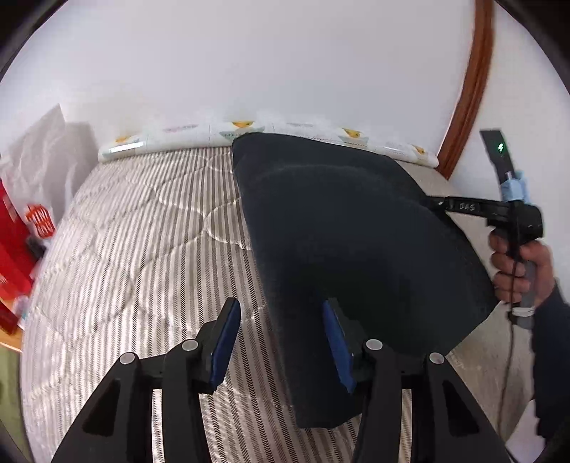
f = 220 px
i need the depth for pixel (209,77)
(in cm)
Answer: 30.6 centimeters.
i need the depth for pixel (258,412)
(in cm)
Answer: 12.8 centimeters.
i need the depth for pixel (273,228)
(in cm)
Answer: 19.1 centimeters.
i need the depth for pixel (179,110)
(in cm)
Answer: 34.0 centimeters.
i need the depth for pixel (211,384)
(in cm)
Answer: 6.2 centimeters.
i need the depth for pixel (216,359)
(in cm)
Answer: 7.2 centimeters.
